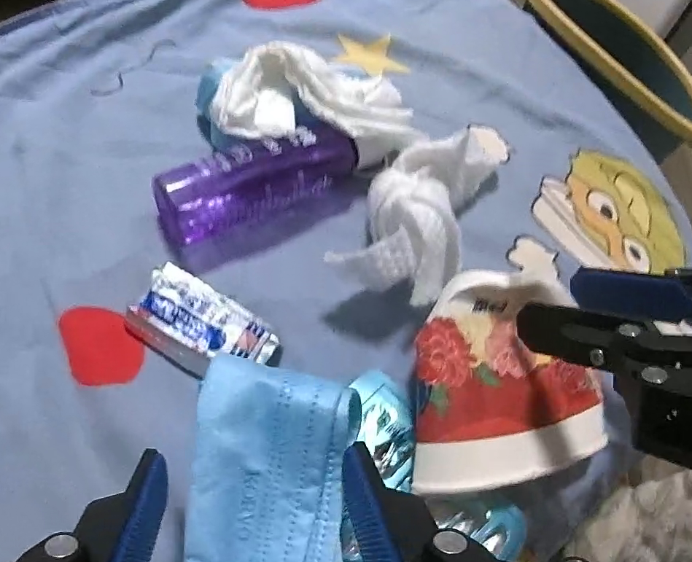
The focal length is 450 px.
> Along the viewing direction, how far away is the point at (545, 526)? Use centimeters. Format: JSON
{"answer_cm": 16}
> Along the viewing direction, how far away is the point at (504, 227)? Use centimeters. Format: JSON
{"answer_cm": 23}
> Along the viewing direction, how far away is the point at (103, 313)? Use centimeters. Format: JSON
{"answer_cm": 16}
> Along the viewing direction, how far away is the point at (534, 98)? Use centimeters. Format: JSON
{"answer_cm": 28}
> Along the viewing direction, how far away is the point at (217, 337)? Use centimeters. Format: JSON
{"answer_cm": 16}
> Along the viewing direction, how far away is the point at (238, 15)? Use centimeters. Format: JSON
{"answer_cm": 26}
